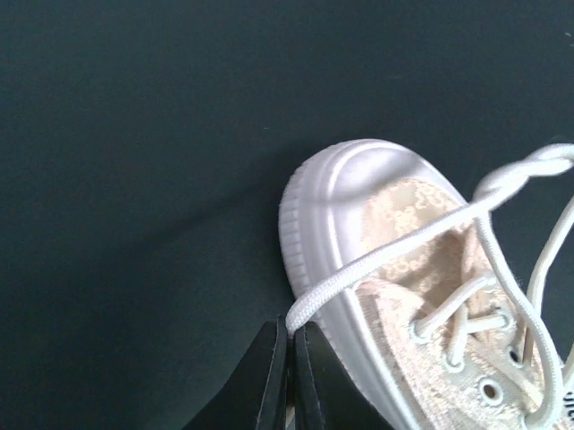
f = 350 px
(1) The spot at (520, 138) nearer to the lens than the spot at (219, 91)? Return JSON.
Solution: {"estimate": false}
(2) Compute the norm of the vector from the spot at (219, 91) to the spot at (520, 138). Measure in centimeters. Return JSON.
Solution: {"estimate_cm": 22.6}
(3) Camera distance of the spot at (80, 298)? Measure in centimeters. Return JSON.
Solution: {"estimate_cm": 15.2}
(4) How far does the camera sit from the spot at (280, 154)? Measure in centimeters. Return JSON.
Solution: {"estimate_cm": 20.4}
(5) What is the distance between the spot at (404, 201) and the spot at (66, 109), measured point to point? Measure in centimeters. Return JSON.
Solution: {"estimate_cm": 17.5}
